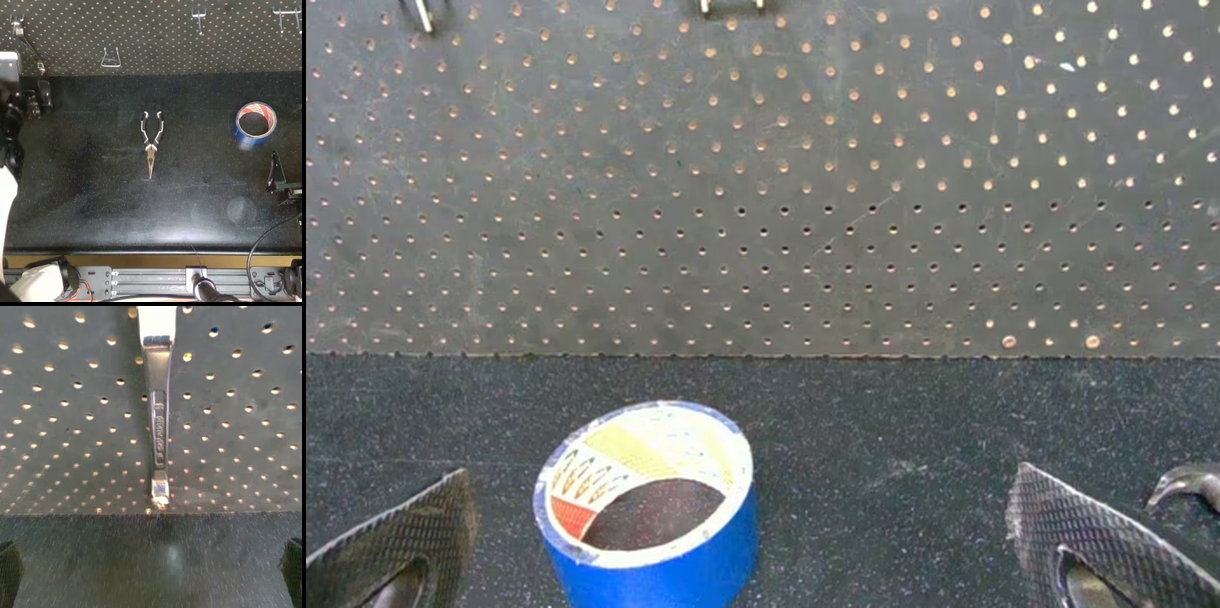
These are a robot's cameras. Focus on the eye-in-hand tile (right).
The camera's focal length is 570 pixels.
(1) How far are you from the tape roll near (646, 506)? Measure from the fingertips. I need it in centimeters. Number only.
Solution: 20.9
